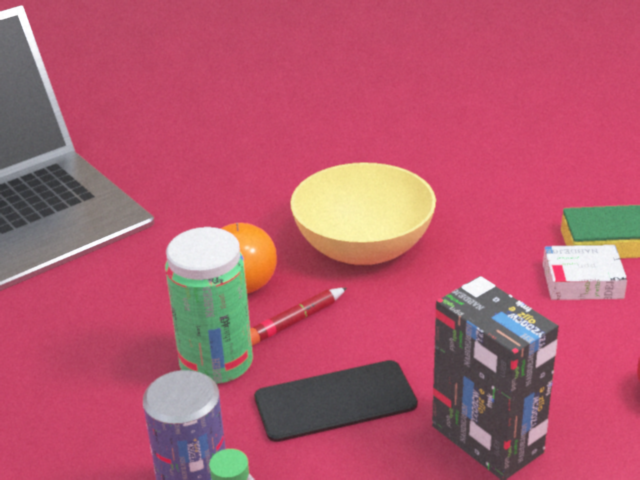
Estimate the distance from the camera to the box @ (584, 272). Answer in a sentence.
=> The box @ (584, 272) sits 1.2 m from the camera.
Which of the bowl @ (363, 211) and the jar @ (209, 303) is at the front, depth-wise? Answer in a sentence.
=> Depth-wise, of the bowl @ (363, 211) and the jar @ (209, 303), the nearer is the jar.
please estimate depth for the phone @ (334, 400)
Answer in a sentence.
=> The camera is separated from the phone @ (334, 400) by 1.1 m.
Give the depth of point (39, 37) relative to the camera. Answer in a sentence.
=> Relative to the camera, point (39, 37) sits at a depth of 1.9 m.
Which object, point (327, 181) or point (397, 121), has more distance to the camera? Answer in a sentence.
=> Seen from the camera, of point (327, 181) and point (397, 121) the further one is point (397, 121).
